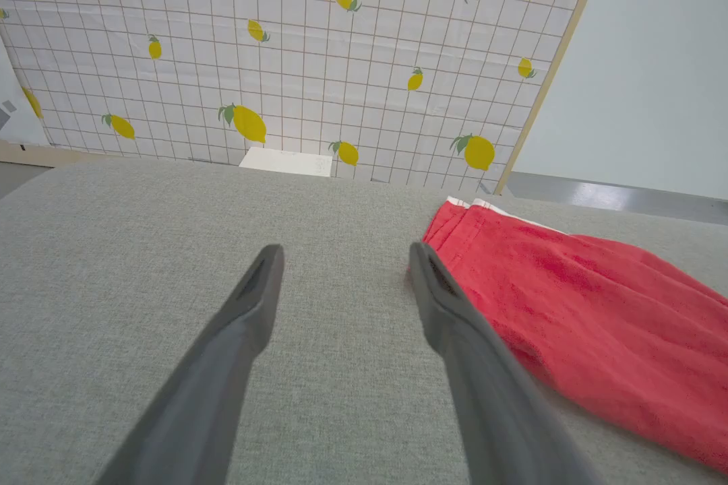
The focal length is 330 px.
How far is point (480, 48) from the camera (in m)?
0.70
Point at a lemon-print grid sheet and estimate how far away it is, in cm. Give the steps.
Location: (282, 74)
Opposite edges: (35, 96), (543, 96)
Apparent span = 543 − 35 = 508 px
True span ≈ 124.7 cm
Distance = focal length × true span / apparent span = 330 × 124.7 / 508 = 81.0 cm
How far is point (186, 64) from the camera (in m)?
0.75
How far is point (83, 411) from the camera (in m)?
0.16
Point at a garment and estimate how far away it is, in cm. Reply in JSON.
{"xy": [592, 316], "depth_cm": 20.8}
